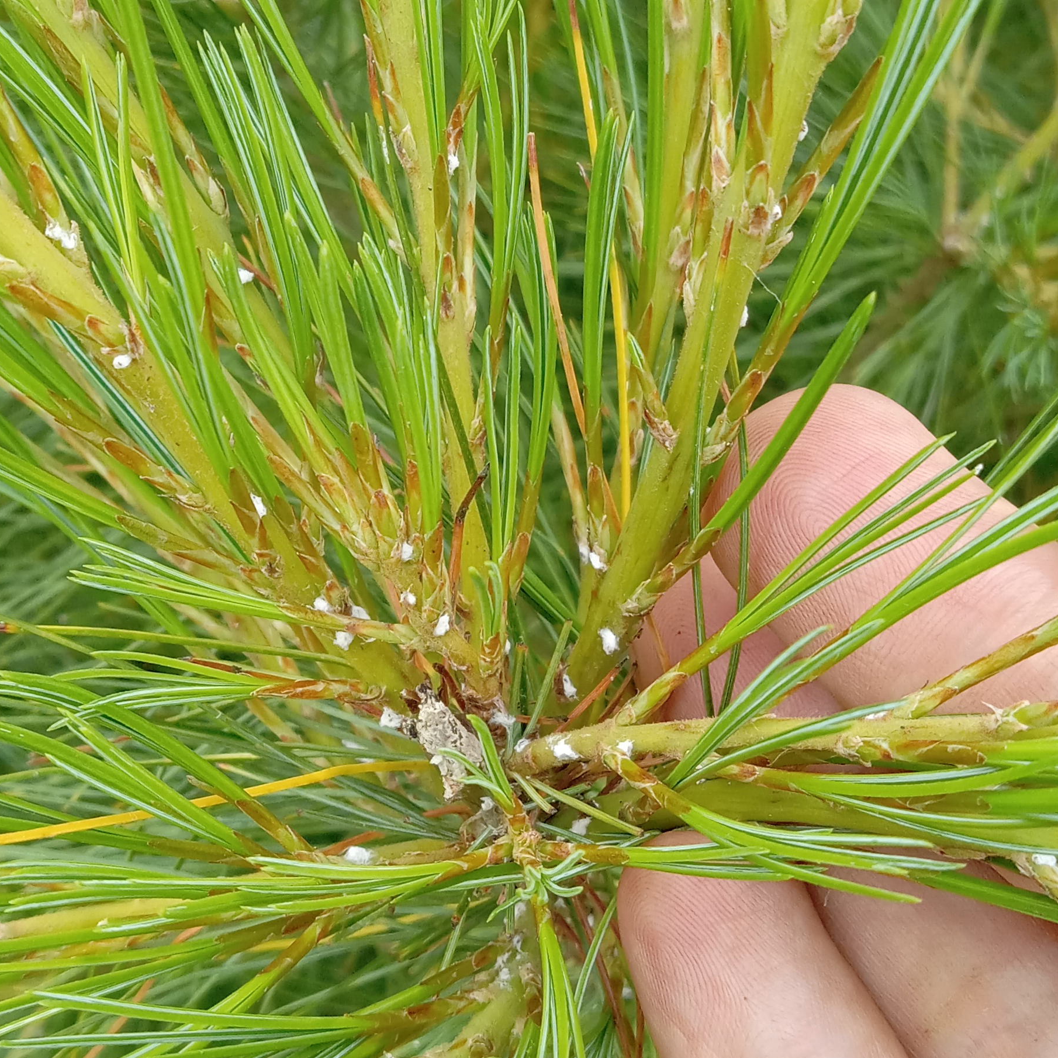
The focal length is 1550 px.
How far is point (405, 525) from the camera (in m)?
0.10
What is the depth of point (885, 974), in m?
0.16
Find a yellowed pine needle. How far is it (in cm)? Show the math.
Location: (551, 280)
Edge pixels: (528, 132), (581, 430)
Size in the image = √((581 − 528)² + (430 − 132)²) = 303 px
Actual size ≈ 2.2 cm
Distance from the camera = focal length × actual size ÷ size in the image = 1550 × 2.2 ÷ 303 = 11.3 cm
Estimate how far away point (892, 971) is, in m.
0.16
